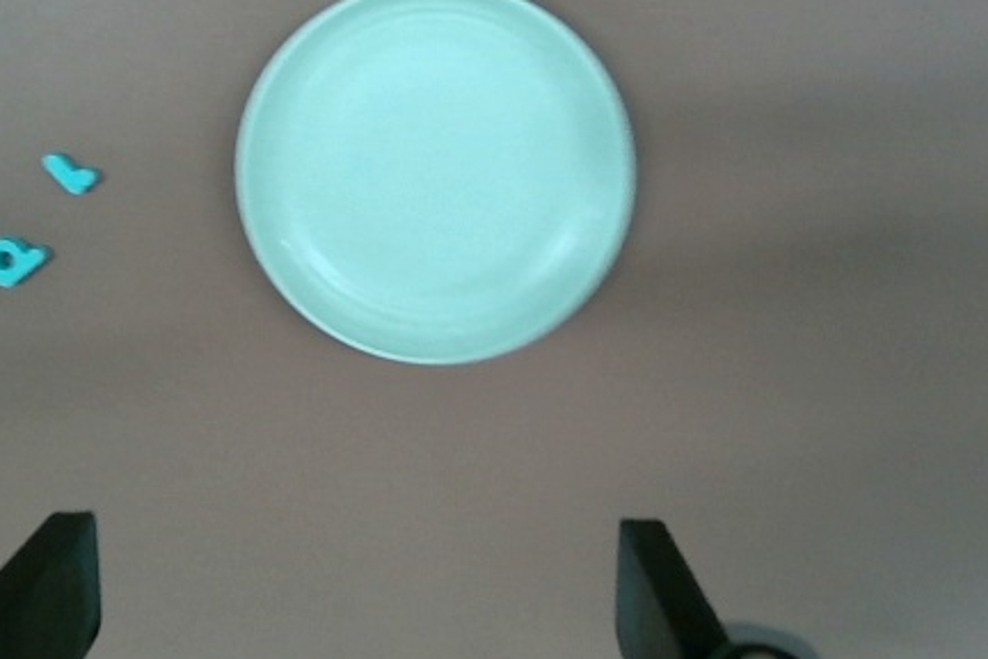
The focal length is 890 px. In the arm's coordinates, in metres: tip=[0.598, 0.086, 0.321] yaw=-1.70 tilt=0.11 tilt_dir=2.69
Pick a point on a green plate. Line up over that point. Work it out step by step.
Green plate: pixel (437, 170)
Where the gripper would land: (419, 195)
Error right in the image: about 0.010 m
Error up in the image: about 0.014 m
Image right, in the arm's axes = (cos(yaw), sin(yaw)) = (cos(-1.70), sin(-1.70)) = (-0.129, -0.992)
Image up, in the arm's axes = (-sin(yaw), cos(yaw)) = (0.992, -0.129)
Move = error right * image right + error up * image up = 0.010 * (-0.129, -0.992) + 0.014 * (0.992, -0.129) = (0.013, -0.012) m
New position = tip + move = (0.598, 0.086) + (0.013, -0.012) = (0.611, 0.074) m
Distance to move = sqrt(0.013^2 + (-0.012)^2) = 0.018 m
Lined up before the move (within 0.02 m)? 0.018 < 0.02, so yes
